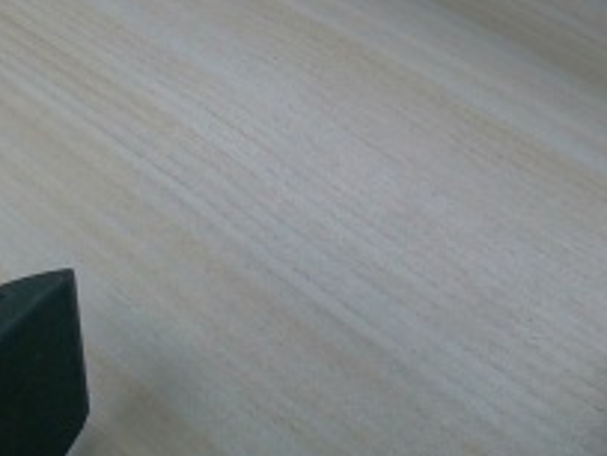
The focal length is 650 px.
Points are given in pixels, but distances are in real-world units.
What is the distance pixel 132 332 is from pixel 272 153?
0.065 m

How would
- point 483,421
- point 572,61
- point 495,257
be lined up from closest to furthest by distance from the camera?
point 483,421 < point 495,257 < point 572,61

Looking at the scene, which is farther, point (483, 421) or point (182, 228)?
point (182, 228)

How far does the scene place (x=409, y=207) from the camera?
17.8 centimetres

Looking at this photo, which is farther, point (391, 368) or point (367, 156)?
point (367, 156)

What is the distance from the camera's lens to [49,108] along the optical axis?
20.4 centimetres

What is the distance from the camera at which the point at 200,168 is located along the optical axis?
0.616ft

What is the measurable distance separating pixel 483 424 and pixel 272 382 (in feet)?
0.163

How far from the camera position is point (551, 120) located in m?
0.193

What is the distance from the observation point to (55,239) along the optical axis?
6.99 inches

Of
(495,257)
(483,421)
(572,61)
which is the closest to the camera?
(483,421)

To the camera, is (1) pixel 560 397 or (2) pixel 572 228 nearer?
(1) pixel 560 397

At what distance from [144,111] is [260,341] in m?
0.085

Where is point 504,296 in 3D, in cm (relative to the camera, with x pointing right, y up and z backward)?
(5.1, -1.8, -16.2)

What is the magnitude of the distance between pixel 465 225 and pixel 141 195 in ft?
0.296

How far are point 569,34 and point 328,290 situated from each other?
124mm

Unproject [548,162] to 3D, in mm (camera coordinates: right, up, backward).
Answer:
(71, 19, -185)

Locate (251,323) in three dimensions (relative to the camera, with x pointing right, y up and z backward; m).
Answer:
(-0.013, -0.024, -0.161)

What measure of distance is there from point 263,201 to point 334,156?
0.025 metres

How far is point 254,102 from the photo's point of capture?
0.201 m

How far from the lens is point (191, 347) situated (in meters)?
0.158

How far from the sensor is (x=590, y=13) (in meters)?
0.218

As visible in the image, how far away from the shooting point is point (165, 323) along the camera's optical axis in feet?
0.530
